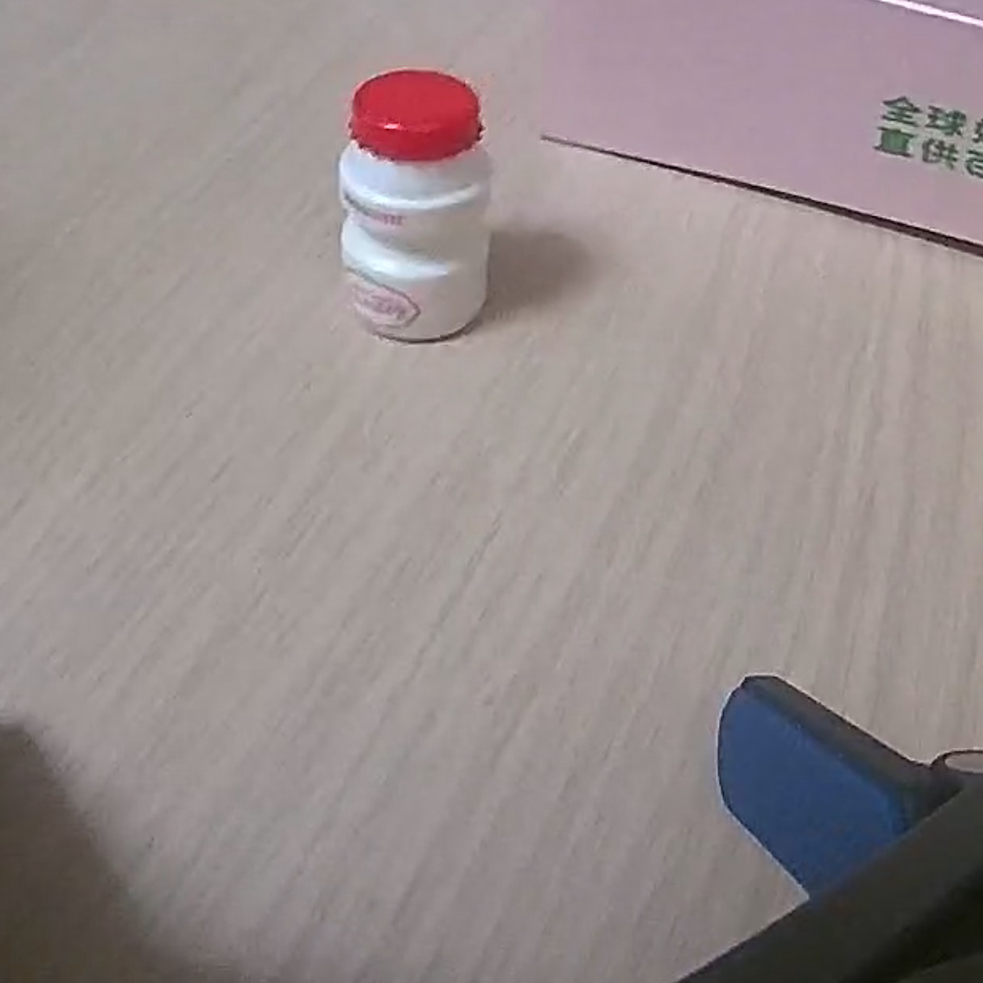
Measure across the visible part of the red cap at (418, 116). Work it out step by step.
Real span ≈ 2.1 cm
Endpoints: (350, 116), (480, 116)
Span in the image = 480 - 350 = 130 px
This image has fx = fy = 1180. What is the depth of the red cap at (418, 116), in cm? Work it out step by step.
Distance from the camera = focal length · real span / span in the image = 1180 · 2.1 / 130 = 19.1 cm
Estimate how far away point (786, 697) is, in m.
0.120
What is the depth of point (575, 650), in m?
0.165
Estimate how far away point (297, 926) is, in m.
0.138
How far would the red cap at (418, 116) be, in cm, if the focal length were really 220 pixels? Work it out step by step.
Distance from the camera = focal length · real span / span in the image = 220 · 2.1 / 130 = 3.6 cm
